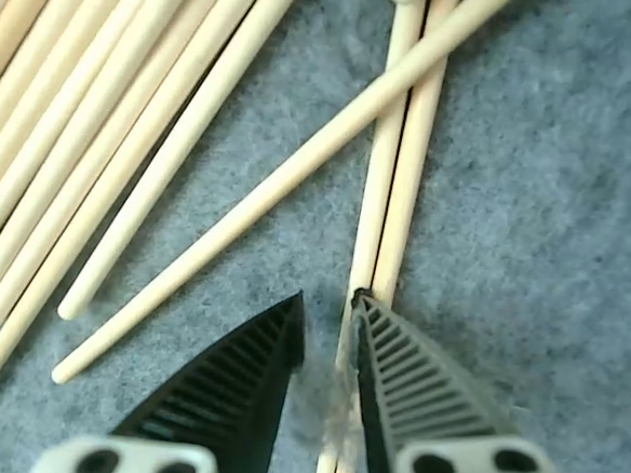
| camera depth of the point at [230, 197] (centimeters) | 11.7 |
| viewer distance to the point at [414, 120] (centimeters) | 10.3 |
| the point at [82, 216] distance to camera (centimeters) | 12.1 |
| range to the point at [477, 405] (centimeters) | 8.7 |
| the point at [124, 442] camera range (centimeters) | 7.8 |
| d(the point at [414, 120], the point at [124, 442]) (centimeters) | 8.1 |
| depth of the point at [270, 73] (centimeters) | 10.4 |
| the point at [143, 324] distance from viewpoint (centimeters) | 13.5 |
